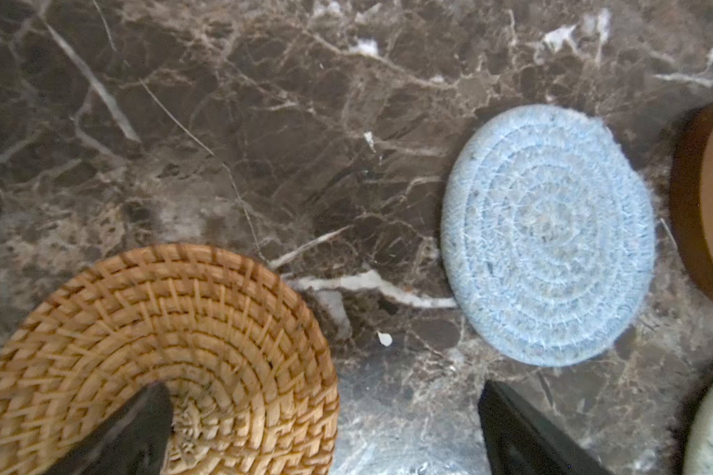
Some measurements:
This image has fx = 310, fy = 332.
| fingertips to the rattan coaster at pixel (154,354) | 5.4 centimetres |
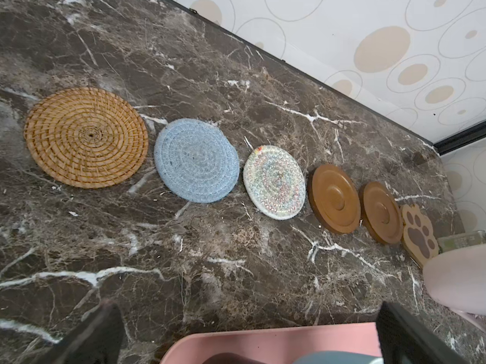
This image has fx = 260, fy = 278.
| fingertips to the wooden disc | 35.5 centimetres |
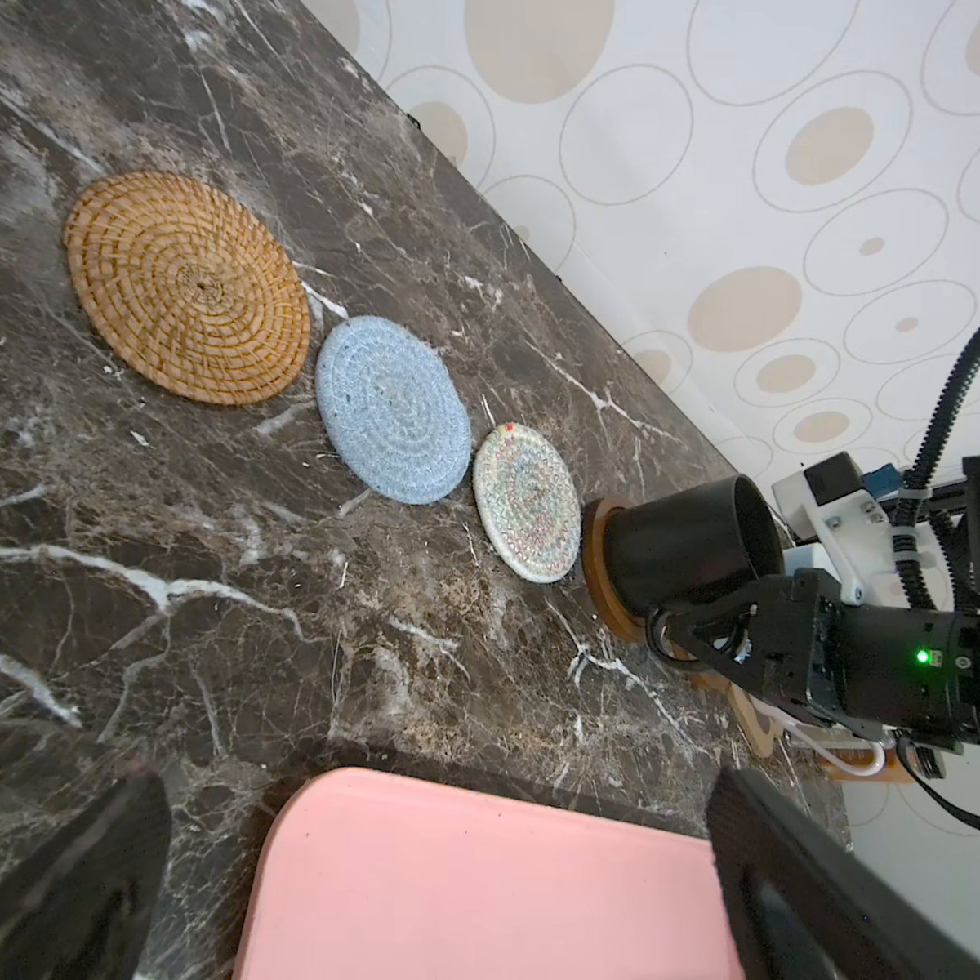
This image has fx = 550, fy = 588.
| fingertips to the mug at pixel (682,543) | 32.1 centimetres |
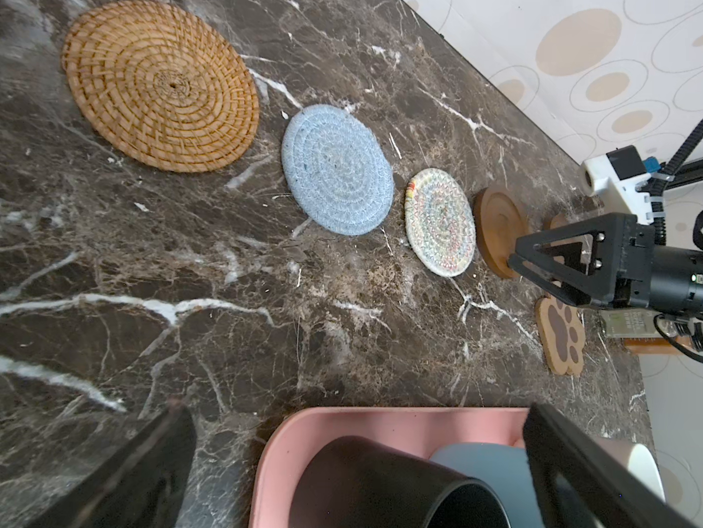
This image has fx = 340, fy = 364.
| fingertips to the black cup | 9.8 centimetres |
